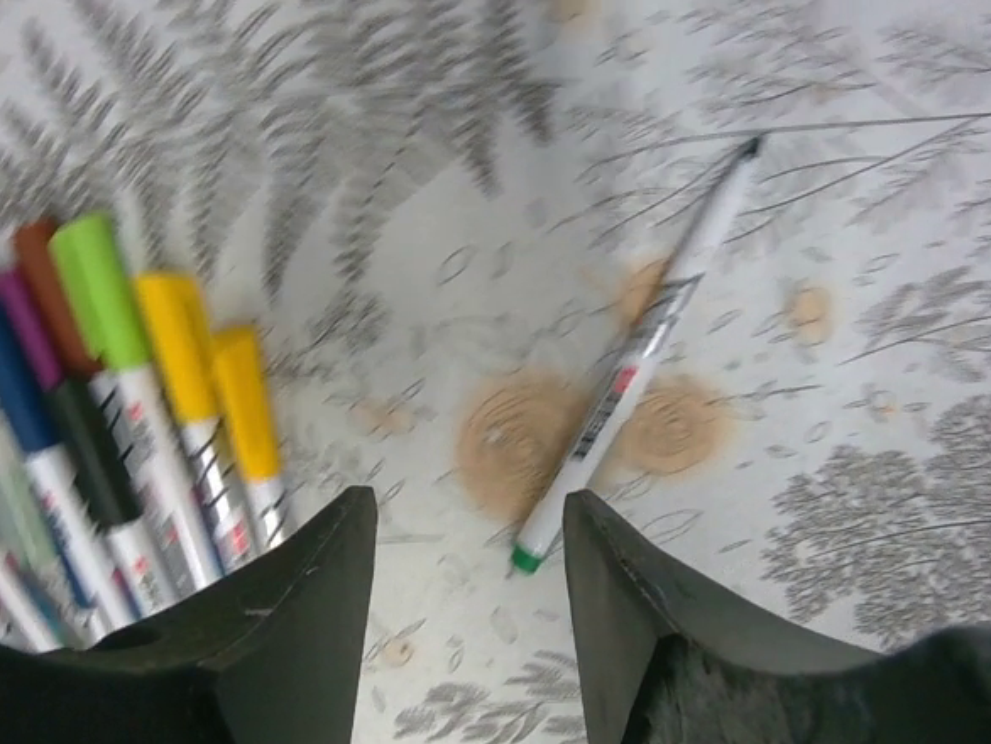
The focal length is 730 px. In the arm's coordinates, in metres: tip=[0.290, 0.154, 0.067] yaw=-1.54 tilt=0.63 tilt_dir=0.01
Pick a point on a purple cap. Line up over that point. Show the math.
Purple cap: pixel (0, 283)
Where the gripper would land: (470, 424)
Error right in the image ≈ -0.121 m
Error up in the image ≈ 0.043 m
Image right, in the arm's axes = (cos(yaw), sin(yaw)) = (cos(-1.54), sin(-1.54)) = (0.031, -1.000)
Image up, in the arm's axes = (-sin(yaw), cos(yaw)) = (1.000, 0.031)
Move = error right · image right + error up · image up = -0.121 · (0.031, -1.000) + 0.043 · (1.000, 0.031) = (0.039, 0.122) m
New position = tip + move = (0.290, 0.154) + (0.039, 0.122) = (0.329, 0.276) m
Distance to move = √(0.039² + 0.122²) = 0.128 m
Already lined up (within 0.02 m)? 0.128 ≥ 0.02, so no
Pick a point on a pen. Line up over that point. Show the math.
Pen: pixel (638, 355)
Where the gripper would land: (470, 424)
Error right in the image ≈ 0.048 m
Error up in the image ≈ 0.020 m
Image right, in the arm's axes = (cos(yaw), sin(yaw)) = (cos(-1.54), sin(-1.54)) = (0.031, -1.000)
Image up, in the arm's axes = (-sin(yaw), cos(yaw)) = (1.000, 0.031)
Move = error right · image right + error up · image up = 0.048 · (0.031, -1.000) + 0.020 · (1.000, 0.031) = (0.021, -0.047) m
New position = tip + move = (0.290, 0.154) + (0.021, -0.047) = (0.311, 0.107) m
Distance to move = √(0.021² + (-0.047)²) = 0.051 m
Already lined up (within 0.02 m)? 0.051 ≥ 0.02, so no
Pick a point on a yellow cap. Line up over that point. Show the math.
Yellow cap: pixel (235, 342)
Where the gripper would land: (470, 424)
Error right in the image ≈ -0.062 m
Error up in the image ≈ 0.026 m
Image right, in the arm's axes = (cos(yaw), sin(yaw)) = (cos(-1.54), sin(-1.54)) = (0.031, -1.000)
Image up, in the arm's axes = (-sin(yaw), cos(yaw)) = (1.000, 0.031)
Move = error right · image right + error up · image up = -0.062 · (0.031, -1.000) + 0.026 · (1.000, 0.031) = (0.024, 0.063) m
New position = tip + move = (0.290, 0.154) + (0.024, 0.063) = (0.314, 0.217) m
Distance to move = √(0.024² + 0.063²) = 0.067 m
Already lined up (within 0.02 m)? 0.067 ≥ 0.02, so no
